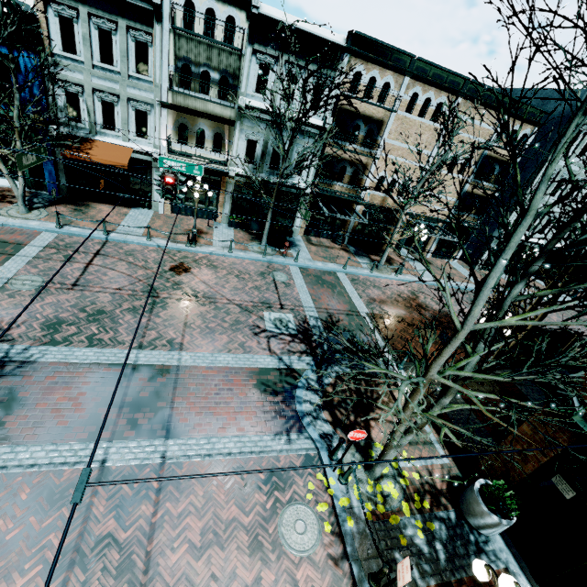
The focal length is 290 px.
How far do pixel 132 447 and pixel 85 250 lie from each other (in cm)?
1032

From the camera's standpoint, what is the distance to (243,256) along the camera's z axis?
1692 cm

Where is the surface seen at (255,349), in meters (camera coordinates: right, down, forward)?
(-1.45, 2.15, 11.21)

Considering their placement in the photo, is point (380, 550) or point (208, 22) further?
point (208, 22)

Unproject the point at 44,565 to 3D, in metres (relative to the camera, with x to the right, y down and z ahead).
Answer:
(-4.54, 4.96, 5.35)

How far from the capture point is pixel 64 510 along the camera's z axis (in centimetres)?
604

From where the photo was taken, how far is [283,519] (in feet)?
22.6

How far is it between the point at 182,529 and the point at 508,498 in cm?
771

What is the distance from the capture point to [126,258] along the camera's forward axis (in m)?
14.0

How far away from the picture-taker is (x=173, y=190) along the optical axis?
31.8 ft

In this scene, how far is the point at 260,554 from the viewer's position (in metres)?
6.26

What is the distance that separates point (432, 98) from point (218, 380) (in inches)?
817

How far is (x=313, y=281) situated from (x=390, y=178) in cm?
1024

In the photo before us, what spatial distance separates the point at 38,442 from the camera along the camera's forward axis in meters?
6.89

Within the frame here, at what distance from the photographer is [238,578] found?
587 centimetres

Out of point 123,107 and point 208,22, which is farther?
point 123,107

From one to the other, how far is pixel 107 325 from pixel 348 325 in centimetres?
995

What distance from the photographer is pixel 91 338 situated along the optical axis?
9.70 metres

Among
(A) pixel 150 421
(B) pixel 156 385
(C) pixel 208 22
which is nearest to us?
(A) pixel 150 421

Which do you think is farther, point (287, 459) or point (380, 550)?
point (287, 459)

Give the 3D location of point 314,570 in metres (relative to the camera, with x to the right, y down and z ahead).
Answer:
(0.44, 5.92, 6.26)

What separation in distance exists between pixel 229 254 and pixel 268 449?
11143 mm

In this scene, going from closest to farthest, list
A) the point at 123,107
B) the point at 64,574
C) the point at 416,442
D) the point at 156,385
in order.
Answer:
the point at 64,574
the point at 156,385
the point at 416,442
the point at 123,107
